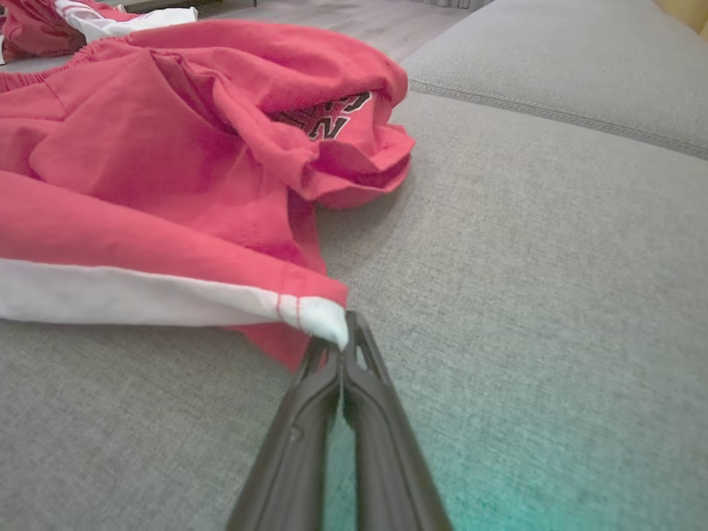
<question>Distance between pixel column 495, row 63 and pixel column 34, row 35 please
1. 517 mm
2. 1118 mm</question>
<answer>1.</answer>
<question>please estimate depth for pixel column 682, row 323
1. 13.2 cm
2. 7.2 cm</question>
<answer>1.</answer>
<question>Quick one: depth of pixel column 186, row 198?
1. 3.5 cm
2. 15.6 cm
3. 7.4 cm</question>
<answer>2.</answer>
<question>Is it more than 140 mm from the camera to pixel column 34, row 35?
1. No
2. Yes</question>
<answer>2.</answer>
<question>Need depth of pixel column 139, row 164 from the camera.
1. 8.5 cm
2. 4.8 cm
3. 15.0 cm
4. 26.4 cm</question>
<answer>3.</answer>
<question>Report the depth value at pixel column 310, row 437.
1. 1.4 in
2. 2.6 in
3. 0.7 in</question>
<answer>2.</answer>
